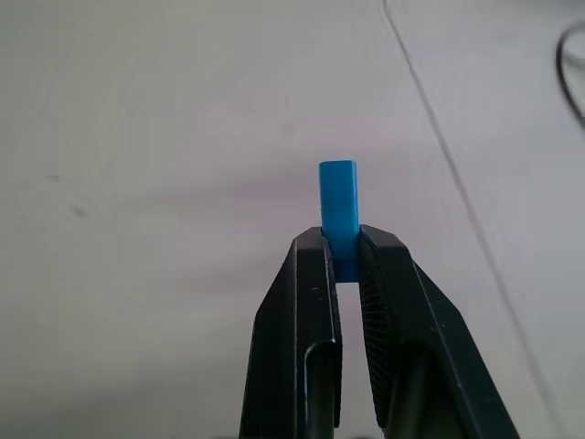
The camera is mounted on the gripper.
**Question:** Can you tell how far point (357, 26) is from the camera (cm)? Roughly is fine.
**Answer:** 27 cm.

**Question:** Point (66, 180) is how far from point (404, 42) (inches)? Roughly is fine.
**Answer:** 10 in.

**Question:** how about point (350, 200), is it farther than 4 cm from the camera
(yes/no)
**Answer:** Yes.

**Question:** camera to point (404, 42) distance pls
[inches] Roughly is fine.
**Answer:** 11 in.

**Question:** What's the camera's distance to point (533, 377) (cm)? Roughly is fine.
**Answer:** 20 cm.

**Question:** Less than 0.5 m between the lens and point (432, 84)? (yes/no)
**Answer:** Yes.

